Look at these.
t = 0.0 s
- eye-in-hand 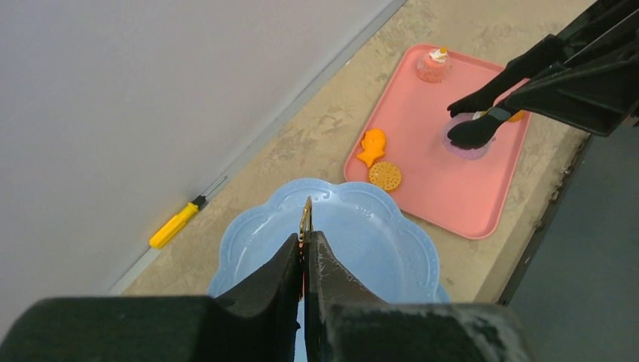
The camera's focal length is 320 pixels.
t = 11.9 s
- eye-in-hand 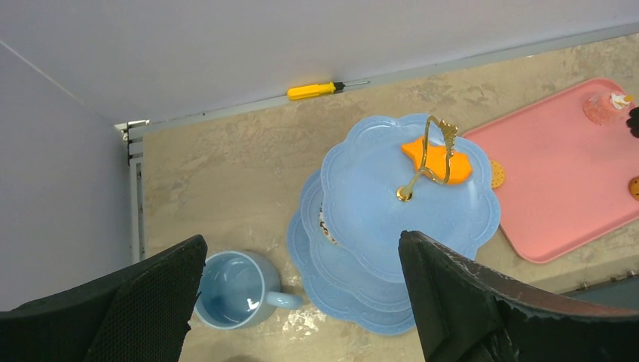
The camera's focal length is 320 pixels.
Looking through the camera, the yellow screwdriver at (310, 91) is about 568mm away.
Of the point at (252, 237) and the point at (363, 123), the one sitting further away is the point at (252, 237).
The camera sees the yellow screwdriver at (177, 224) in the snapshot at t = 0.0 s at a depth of 473mm.
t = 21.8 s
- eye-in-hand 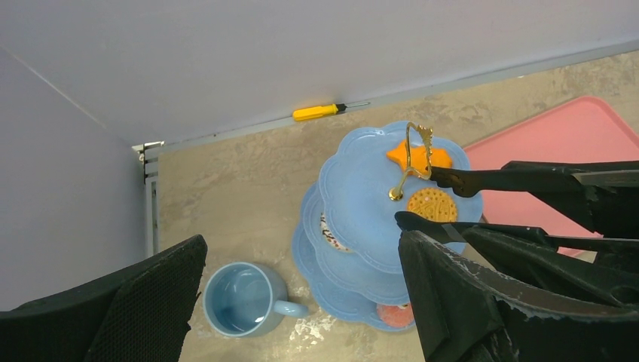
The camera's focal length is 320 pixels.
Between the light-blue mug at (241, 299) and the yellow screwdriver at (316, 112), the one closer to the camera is the light-blue mug.
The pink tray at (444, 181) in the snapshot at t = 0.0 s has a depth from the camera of 465mm.
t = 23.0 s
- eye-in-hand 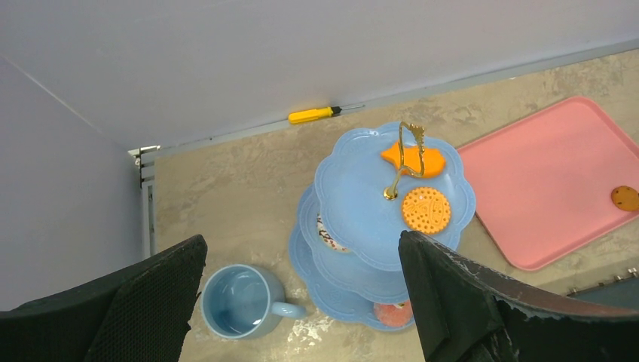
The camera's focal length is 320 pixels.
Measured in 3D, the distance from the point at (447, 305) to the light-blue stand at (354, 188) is 226mm.
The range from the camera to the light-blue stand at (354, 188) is 326mm.
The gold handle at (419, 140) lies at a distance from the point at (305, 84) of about 371mm.
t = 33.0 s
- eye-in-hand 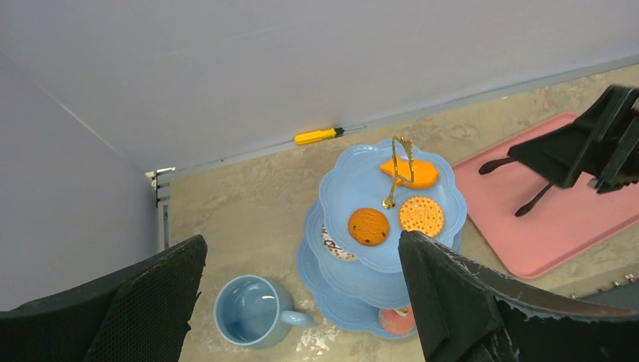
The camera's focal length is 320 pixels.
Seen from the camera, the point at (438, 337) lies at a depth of 111mm.
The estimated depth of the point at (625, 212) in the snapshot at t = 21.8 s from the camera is 189mm.
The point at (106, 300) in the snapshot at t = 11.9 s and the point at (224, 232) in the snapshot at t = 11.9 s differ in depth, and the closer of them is the point at (106, 300) in the snapshot at t = 11.9 s.
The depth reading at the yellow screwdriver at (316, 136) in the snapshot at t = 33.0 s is 651mm.
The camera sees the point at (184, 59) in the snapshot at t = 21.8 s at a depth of 459mm.
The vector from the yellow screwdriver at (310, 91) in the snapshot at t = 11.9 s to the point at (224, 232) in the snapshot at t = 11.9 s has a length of 279mm.
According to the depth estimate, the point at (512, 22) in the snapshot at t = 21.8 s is 524mm from the camera.
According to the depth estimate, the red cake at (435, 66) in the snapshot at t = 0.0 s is 517mm from the camera.
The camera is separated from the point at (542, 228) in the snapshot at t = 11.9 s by 475mm.
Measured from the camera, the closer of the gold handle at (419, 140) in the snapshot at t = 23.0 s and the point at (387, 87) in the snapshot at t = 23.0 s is the gold handle at (419, 140) in the snapshot at t = 23.0 s.
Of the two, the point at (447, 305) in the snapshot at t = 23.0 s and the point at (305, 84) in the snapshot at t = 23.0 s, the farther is the point at (305, 84) in the snapshot at t = 23.0 s.
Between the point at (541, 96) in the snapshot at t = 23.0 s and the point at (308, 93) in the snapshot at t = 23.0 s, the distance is 432mm.
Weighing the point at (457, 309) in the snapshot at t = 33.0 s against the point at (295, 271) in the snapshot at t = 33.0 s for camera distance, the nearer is the point at (457, 309) in the snapshot at t = 33.0 s.
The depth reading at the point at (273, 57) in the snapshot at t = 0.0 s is 468mm.
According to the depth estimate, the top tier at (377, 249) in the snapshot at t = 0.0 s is 227mm from the camera.
